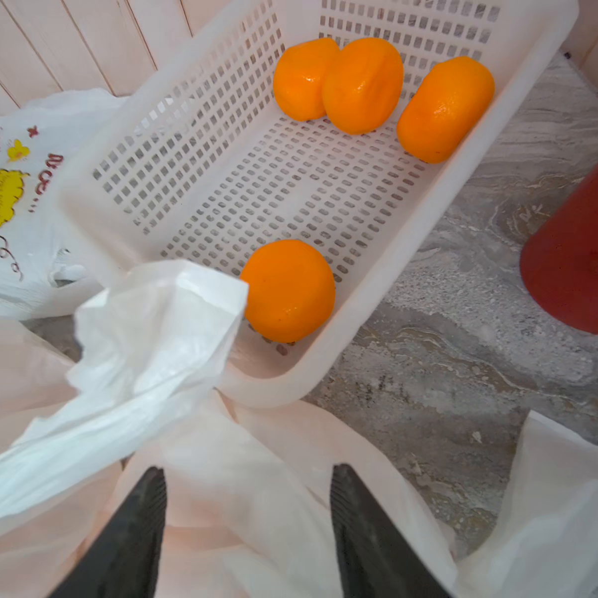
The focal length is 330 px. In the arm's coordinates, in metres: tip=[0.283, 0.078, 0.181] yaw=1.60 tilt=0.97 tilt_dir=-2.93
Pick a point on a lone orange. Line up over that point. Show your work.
Lone orange: pixel (286, 290)
Spot straight below the gripper: (313, 483)
Offset right in the image ≈ -0.004 m
Offset up in the image ≈ 0.114 m
Image right, in the arm's axes = (cos(yaw), sin(yaw)) = (cos(1.60), sin(1.60)) = (-0.029, 1.000)
Image up, in the arm's axes = (-sin(yaw), cos(yaw)) = (-1.000, -0.029)
Move = offset right × image right + offset up × image up = -0.004 × (-0.029, 1.000) + 0.114 × (-1.000, -0.029) = (-0.114, -0.007) m
Target = tip + move = (0.283, 0.078) + (-0.114, -0.007) = (0.169, 0.071) m
Distance to move = √((-0.114)² + (-0.007)²) = 0.114 m
Lined up to begin with (within 0.02 m)? 0.114 ≥ 0.02, so no
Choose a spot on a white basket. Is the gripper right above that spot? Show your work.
White basket: pixel (258, 182)
Spot straight below the gripper: (313, 483)
Offset right in the image ≈ -0.035 m
Offset up in the image ≈ 0.263 m
Image right, in the arm's axes = (cos(yaw), sin(yaw)) = (cos(1.60), sin(1.60)) = (-0.029, 1.000)
Image up, in the arm's axes = (-sin(yaw), cos(yaw)) = (-1.000, -0.029)
Move = offset right × image right + offset up × image up = -0.035 × (-0.029, 1.000) + 0.263 × (-1.000, -0.029) = (-0.262, -0.043) m
Target = tip + move = (0.283, 0.078) + (-0.262, -0.043) = (0.021, 0.035) m
Distance to move = √((-0.262)² + (-0.043)²) = 0.266 m
Lined up (within 0.02 m)? 0.266 ≥ 0.02, so no
